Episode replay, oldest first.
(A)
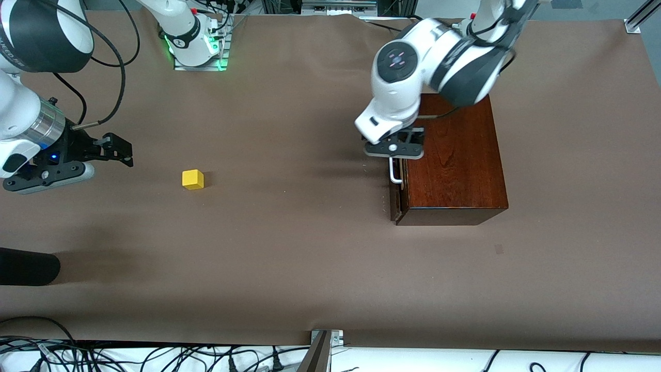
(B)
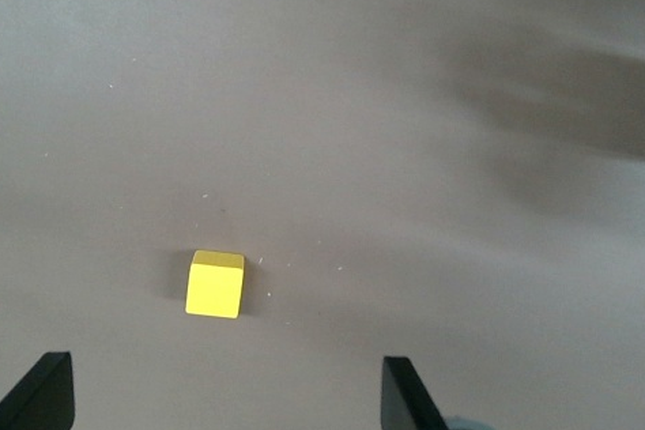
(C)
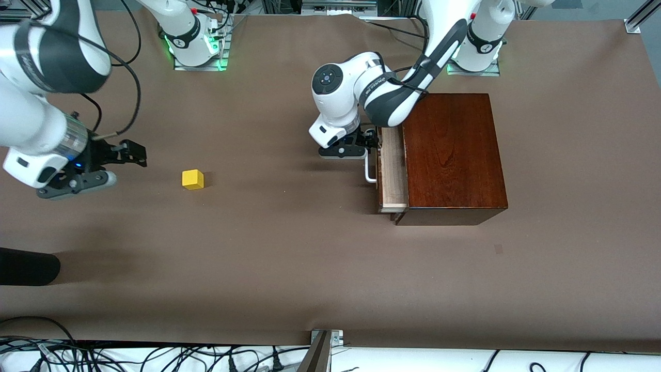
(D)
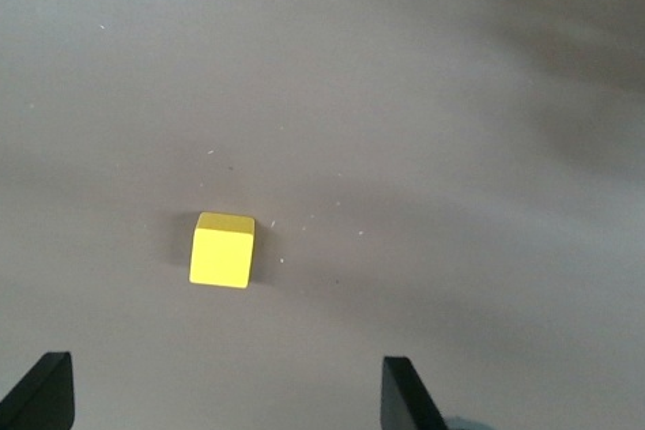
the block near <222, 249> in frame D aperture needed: 5.3 cm
